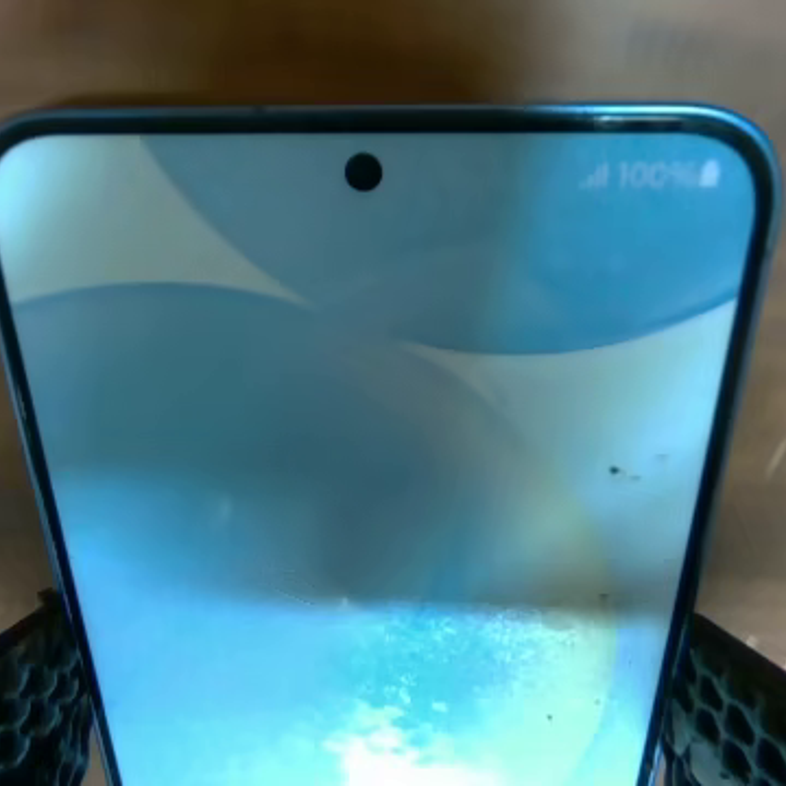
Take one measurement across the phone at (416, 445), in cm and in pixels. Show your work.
Physical size ≈ 7.4 cm
Edge pixels: (25, 445), (723, 445)
Apparent size = 723 − 25 = 698 px
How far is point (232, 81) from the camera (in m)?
0.07
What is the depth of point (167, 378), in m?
0.07
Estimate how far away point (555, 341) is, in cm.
6.8
